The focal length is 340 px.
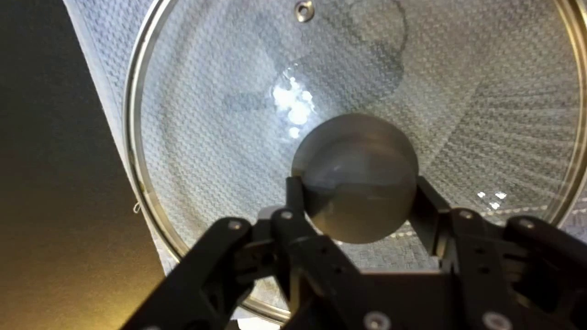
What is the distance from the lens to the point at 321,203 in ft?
0.506

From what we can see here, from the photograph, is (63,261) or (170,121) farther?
(63,261)

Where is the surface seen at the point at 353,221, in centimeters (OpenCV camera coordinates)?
(2.7, 2.5, 15.5)

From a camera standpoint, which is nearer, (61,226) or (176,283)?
(176,283)

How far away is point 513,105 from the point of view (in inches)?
8.42

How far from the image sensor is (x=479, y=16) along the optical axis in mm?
201

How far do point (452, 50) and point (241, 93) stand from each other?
0.448ft

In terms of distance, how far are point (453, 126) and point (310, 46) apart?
10.7 centimetres

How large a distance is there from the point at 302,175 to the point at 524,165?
164 millimetres

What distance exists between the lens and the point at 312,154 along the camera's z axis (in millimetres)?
163

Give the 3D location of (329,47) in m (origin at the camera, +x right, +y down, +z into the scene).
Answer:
(0.021, -0.075, 0.213)

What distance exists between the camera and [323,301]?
0.081 metres

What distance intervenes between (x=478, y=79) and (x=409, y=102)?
0.043m

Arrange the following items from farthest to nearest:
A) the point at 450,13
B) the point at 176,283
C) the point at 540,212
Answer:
the point at 540,212 > the point at 450,13 > the point at 176,283

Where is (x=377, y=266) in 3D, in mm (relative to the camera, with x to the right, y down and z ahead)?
(63, 78, 260)

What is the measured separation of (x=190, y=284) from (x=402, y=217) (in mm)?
101

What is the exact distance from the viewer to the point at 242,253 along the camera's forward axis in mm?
111

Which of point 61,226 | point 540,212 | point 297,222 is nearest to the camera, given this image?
point 297,222

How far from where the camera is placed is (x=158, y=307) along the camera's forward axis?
3.18 inches

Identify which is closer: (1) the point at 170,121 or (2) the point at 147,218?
(2) the point at 147,218

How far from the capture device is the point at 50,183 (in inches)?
10.52

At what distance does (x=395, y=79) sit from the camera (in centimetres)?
21.6

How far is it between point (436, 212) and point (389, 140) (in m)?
0.040
